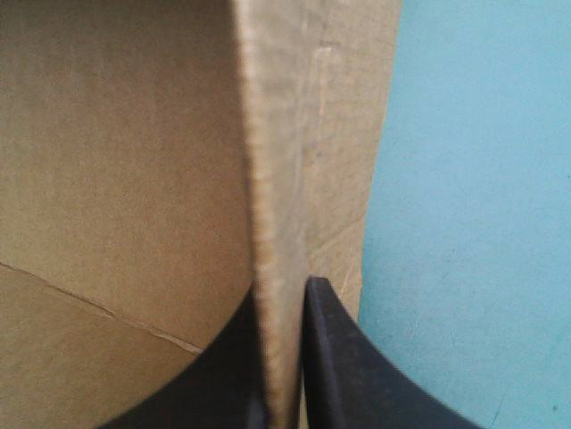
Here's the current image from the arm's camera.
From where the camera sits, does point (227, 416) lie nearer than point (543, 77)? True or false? true
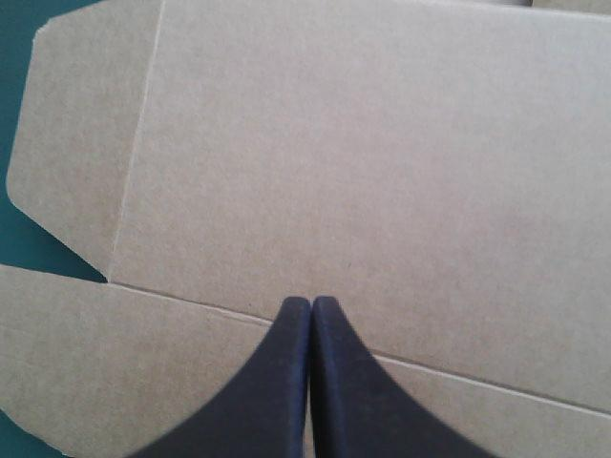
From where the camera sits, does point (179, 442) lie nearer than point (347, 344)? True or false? true
